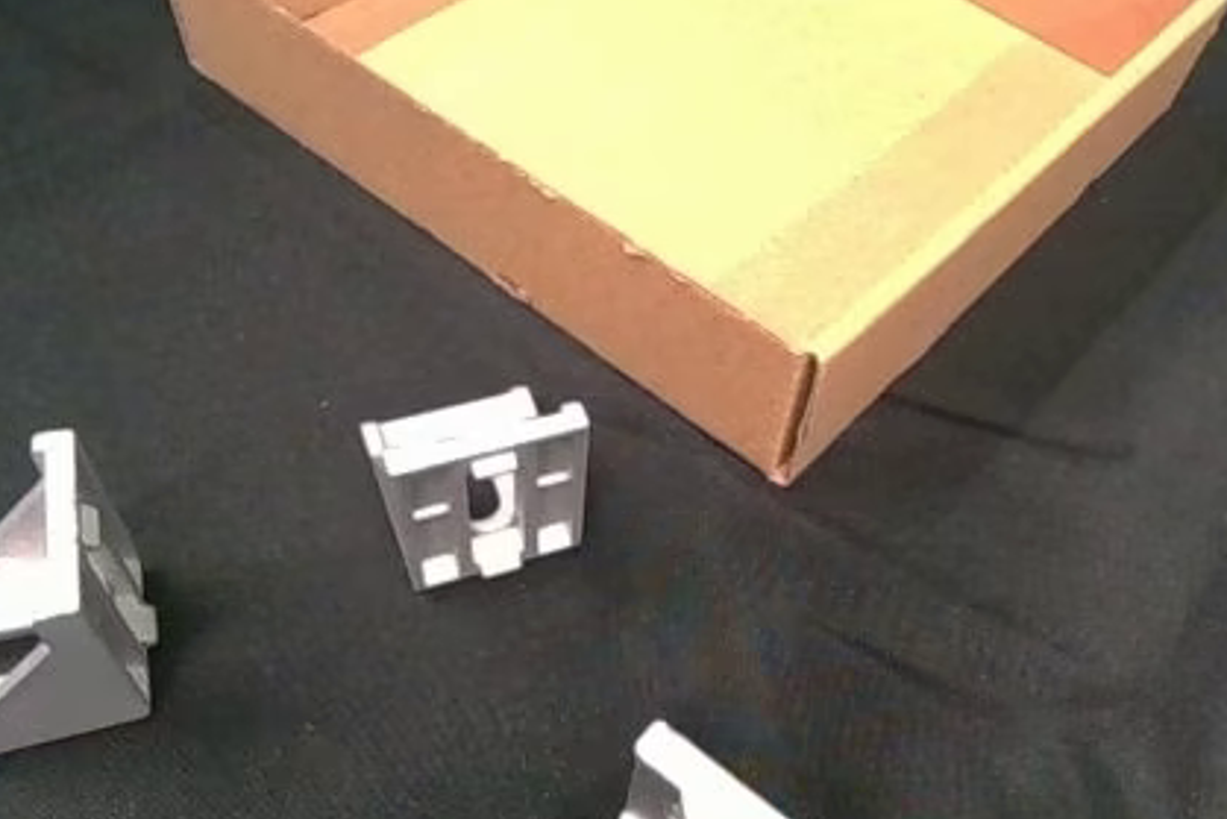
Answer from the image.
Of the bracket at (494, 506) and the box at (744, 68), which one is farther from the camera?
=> The more distant is the box.
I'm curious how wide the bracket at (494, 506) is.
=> Looks like 1.4 in.
